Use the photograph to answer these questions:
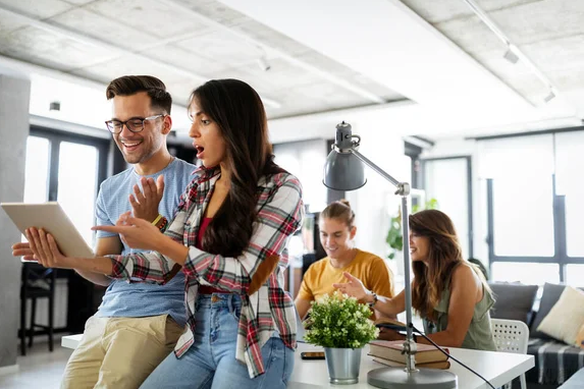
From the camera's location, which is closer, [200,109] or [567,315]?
[200,109]

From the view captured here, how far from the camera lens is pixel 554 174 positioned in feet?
27.6

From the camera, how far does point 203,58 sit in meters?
5.41

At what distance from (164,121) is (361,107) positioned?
543 centimetres

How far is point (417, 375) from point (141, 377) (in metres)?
0.76

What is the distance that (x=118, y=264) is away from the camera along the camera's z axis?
1.51 metres

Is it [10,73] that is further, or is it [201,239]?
[10,73]

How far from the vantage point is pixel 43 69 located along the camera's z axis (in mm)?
5570

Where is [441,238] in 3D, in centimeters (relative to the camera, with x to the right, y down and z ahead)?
(67, 20, 267)

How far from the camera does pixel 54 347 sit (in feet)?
21.6

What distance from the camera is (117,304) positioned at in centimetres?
174

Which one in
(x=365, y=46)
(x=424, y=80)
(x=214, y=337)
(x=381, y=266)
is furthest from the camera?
(x=424, y=80)

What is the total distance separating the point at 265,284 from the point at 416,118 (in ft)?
20.9

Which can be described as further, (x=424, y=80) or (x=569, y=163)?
(x=569, y=163)

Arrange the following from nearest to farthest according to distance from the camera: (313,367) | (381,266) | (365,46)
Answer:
(313,367)
(381,266)
(365,46)

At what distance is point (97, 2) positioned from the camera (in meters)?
4.18

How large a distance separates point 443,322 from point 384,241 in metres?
5.56

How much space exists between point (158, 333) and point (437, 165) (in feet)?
27.8

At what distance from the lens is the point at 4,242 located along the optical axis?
5.25m

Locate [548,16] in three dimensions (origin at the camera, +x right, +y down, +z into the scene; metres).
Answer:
(1.92, -1.33, 4.48)

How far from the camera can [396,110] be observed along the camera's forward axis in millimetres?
7038

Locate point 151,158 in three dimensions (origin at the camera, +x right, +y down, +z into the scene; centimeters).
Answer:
(-45, -12, 191)

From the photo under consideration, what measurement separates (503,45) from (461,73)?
53cm
